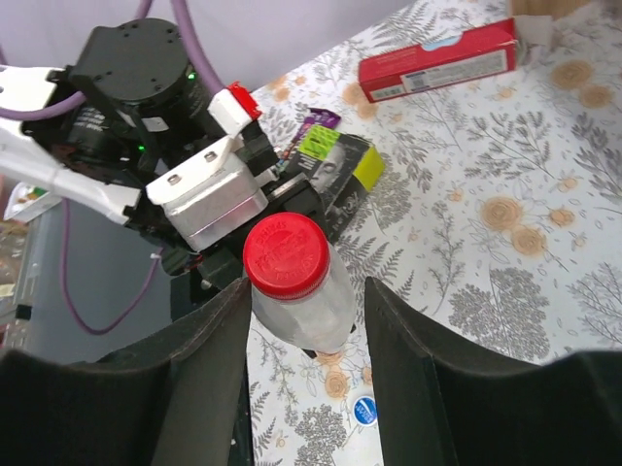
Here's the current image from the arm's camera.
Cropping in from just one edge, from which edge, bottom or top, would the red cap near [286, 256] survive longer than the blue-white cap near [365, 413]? Bottom
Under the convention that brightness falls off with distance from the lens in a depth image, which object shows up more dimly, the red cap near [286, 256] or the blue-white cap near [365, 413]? The blue-white cap
